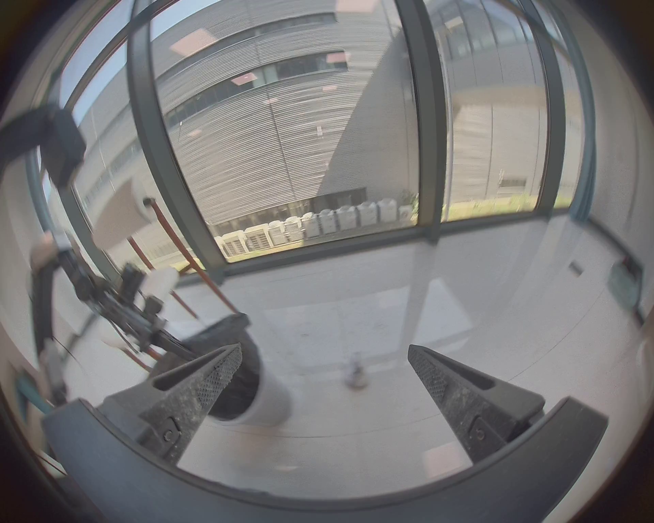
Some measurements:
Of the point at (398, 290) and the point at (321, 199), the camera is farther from the point at (321, 199).
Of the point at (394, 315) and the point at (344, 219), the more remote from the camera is the point at (344, 219).
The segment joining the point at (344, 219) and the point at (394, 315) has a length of 68.2 centimeters.
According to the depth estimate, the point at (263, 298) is 92.5 centimeters from the camera.
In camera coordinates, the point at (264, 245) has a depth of 119.3 centimeters.
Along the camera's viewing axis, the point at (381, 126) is 79.0 centimeters out.
